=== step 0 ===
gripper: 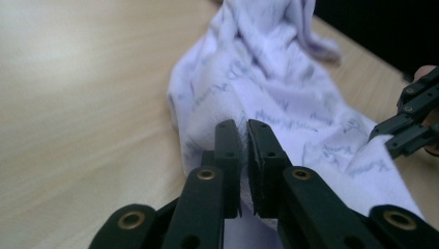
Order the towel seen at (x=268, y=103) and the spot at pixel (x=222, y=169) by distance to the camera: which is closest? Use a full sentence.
Comparing how far the towel seen at (x=268, y=103) and the spot at pixel (x=222, y=169) are from the camera, the nearer is the spot at pixel (x=222, y=169).

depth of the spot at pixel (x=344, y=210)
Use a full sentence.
The camera sees the spot at pixel (x=344, y=210) at a depth of 2.2 inches.

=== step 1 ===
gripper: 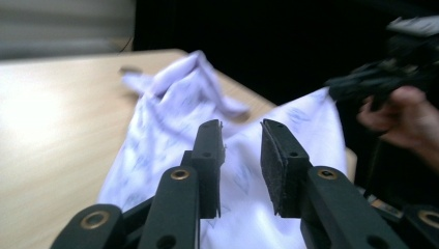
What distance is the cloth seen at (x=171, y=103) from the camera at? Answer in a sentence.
The camera's distance to the cloth seen at (x=171, y=103) comes out to 15.4 inches.

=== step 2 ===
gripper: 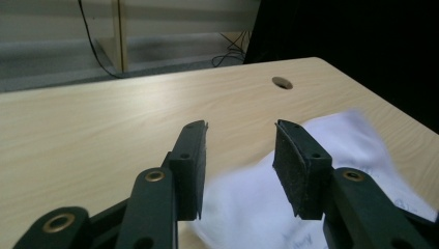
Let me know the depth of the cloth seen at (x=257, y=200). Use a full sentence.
The range from the camera to the cloth seen at (x=257, y=200) is 10.7 inches.

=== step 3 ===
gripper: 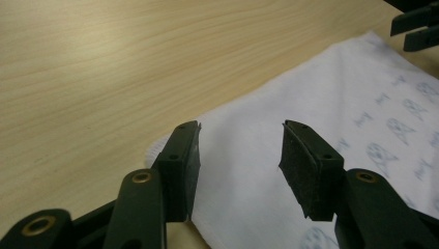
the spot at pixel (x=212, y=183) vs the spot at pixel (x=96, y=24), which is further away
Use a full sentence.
Between the spot at pixel (x=212, y=183) and the spot at pixel (x=96, y=24), the greater distance from the camera belongs to the spot at pixel (x=96, y=24).

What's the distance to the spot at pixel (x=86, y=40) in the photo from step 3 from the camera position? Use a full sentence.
The spot at pixel (x=86, y=40) in the photo from step 3 has a depth from the camera of 7.2 inches.

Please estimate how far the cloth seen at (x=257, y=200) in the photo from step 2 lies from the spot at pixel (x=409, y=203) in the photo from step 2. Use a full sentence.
As the crow flies, the cloth seen at (x=257, y=200) in the photo from step 2 to the spot at pixel (x=409, y=203) in the photo from step 2 is 9.3 inches.

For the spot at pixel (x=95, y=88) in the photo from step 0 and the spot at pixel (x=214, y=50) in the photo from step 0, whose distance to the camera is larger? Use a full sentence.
Of the spot at pixel (x=95, y=88) in the photo from step 0 and the spot at pixel (x=214, y=50) in the photo from step 0, the more distant from the viewpoint is the spot at pixel (x=214, y=50) in the photo from step 0.

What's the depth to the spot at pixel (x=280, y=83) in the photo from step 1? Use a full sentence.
The camera's distance to the spot at pixel (x=280, y=83) in the photo from step 1 comes out to 44.4 inches.

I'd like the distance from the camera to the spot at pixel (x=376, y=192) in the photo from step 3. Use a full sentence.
The spot at pixel (x=376, y=192) in the photo from step 3 has a depth from the camera of 2.4 inches.

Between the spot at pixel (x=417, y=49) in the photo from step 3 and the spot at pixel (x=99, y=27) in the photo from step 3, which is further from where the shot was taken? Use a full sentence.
Of the pair the spot at pixel (x=99, y=27) in the photo from step 3 and the spot at pixel (x=417, y=49) in the photo from step 3, the one farther out is the spot at pixel (x=417, y=49) in the photo from step 3.

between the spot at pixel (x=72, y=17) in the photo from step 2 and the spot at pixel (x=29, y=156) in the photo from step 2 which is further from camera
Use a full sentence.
Comparing the spot at pixel (x=72, y=17) in the photo from step 2 with the spot at pixel (x=29, y=156) in the photo from step 2, the object at greater depth is the spot at pixel (x=72, y=17) in the photo from step 2.

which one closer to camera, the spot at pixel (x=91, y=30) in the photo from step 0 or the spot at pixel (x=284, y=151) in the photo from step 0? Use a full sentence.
Between the spot at pixel (x=91, y=30) in the photo from step 0 and the spot at pixel (x=284, y=151) in the photo from step 0, the one more in the foreground is the spot at pixel (x=284, y=151) in the photo from step 0.

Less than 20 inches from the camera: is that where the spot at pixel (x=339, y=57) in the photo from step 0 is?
yes

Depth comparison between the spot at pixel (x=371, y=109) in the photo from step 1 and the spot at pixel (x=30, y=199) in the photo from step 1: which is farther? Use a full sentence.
Between the spot at pixel (x=30, y=199) in the photo from step 1 and the spot at pixel (x=371, y=109) in the photo from step 1, the one that lies farther from the camera is the spot at pixel (x=371, y=109) in the photo from step 1.

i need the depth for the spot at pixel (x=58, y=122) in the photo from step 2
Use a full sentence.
Along the camera's viewing axis, the spot at pixel (x=58, y=122) in the photo from step 2 is 11.3 inches out.

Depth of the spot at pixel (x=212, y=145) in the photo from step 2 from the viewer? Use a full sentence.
The estimated depth of the spot at pixel (x=212, y=145) in the photo from step 2 from the camera is 12.6 inches.

